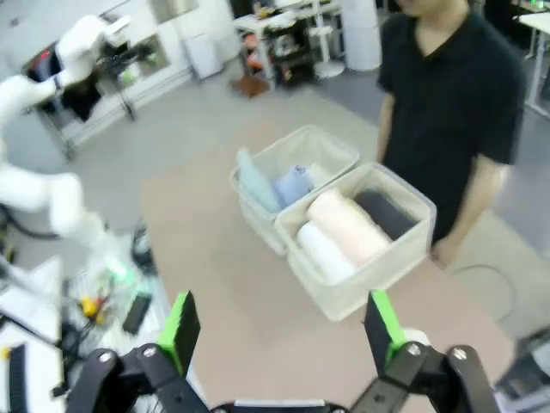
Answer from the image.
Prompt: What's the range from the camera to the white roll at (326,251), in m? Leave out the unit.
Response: 0.65

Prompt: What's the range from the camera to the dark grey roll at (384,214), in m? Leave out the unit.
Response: 0.69

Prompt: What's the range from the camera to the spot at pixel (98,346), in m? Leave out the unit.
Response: 0.88

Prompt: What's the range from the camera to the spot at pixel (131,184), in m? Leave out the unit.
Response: 2.69

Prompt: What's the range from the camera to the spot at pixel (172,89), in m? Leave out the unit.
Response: 3.95

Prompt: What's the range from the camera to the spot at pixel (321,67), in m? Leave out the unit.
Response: 3.10

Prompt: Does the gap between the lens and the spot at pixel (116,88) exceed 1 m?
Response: Yes.

